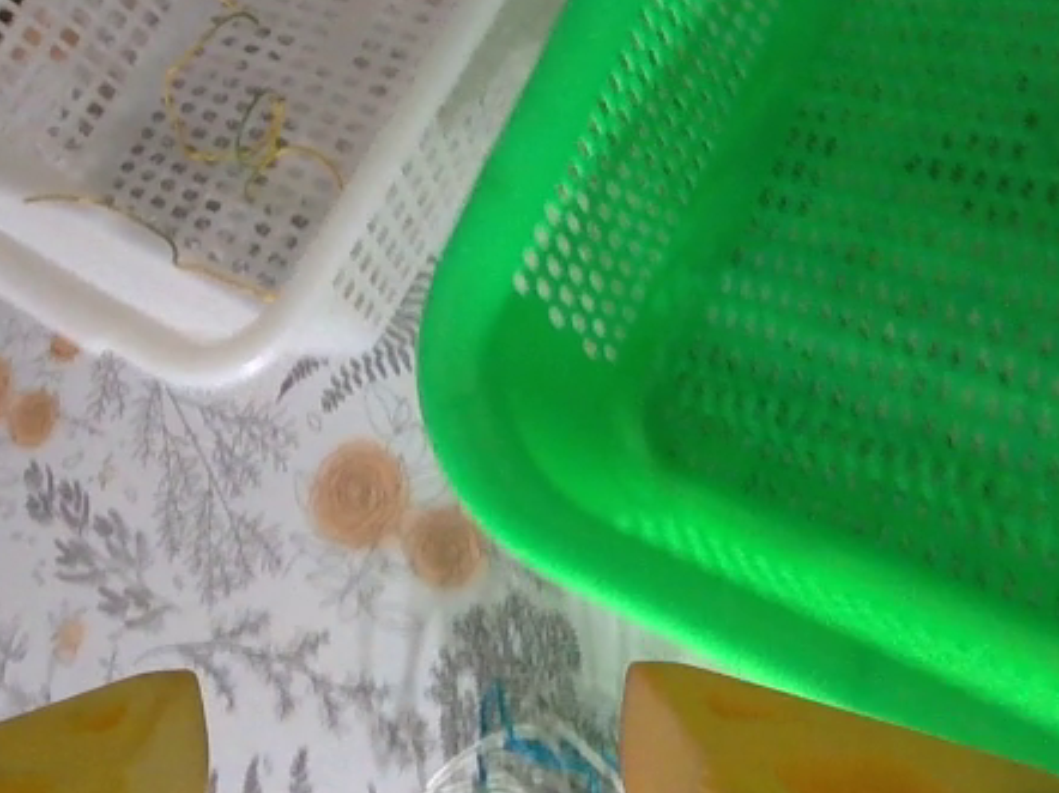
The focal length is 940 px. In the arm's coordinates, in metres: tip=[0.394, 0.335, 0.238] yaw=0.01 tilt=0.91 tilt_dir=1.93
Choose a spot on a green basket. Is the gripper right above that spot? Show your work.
Green basket: at (791, 370)
Where the gripper would land: (703, 730)
Offset right in the image ~ 0.043 m
Offset up in the image ~ 0.107 m
Image right, in the arm's axes = (cos(yaw), sin(yaw)) = (cos(0.01), sin(0.01)) = (1.000, 0.010)
Image up, in the arm's axes = (-sin(yaw), cos(yaw)) = (-0.010, 1.000)
Move = offset right * image right + offset up * image up = 0.043 * (1.000, 0.010) + 0.107 * (-0.010, 1.000) = (0.042, 0.107) m
Goal = tip + move = (0.394, 0.335) + (0.042, 0.107) = (0.436, 0.442) m
Distance to move = sqrt(0.042**2 + 0.107**2) = 0.115 m
Lined up (within 0.02 m)? 0.115 >= 0.02, so no
